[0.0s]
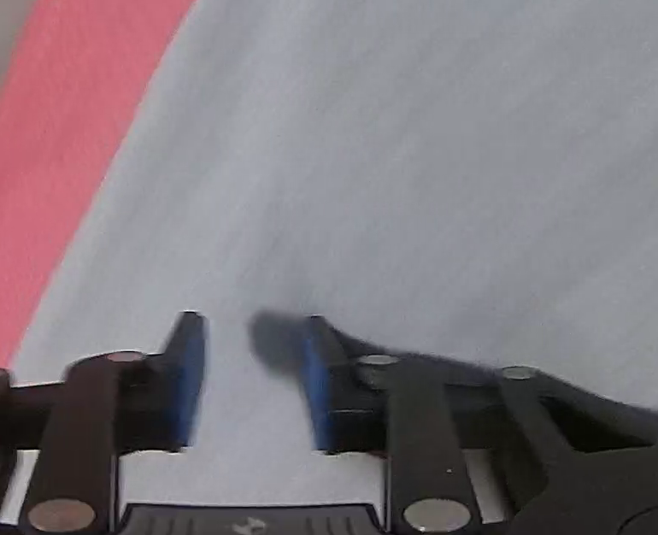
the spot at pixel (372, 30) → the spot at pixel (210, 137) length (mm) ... 78
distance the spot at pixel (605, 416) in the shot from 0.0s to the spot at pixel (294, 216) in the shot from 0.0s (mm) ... 110
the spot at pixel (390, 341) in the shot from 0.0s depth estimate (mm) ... 145
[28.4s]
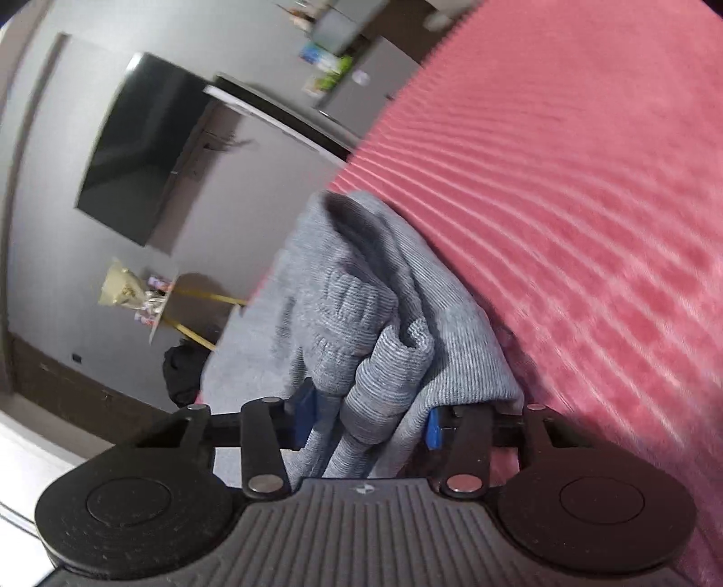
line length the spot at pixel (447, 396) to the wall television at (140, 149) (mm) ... 1942
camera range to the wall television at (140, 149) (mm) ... 1339
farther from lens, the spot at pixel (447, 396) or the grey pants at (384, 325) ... grey pants at (384, 325)
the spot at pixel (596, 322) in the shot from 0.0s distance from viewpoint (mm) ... 109
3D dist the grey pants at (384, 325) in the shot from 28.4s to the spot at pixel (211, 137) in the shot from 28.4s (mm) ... 1856
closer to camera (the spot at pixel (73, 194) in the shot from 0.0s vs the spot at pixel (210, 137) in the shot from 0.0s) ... spot at pixel (210, 137) in the shot from 0.0s
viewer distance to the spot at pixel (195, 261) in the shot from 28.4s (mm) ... 1867
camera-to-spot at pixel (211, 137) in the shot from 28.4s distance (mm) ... 1501
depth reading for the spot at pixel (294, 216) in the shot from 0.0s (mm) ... 174
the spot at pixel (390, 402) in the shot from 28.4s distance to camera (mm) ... 114
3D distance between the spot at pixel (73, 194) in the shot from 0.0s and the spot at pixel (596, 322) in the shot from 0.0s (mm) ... 279
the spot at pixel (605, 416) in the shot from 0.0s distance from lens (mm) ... 82
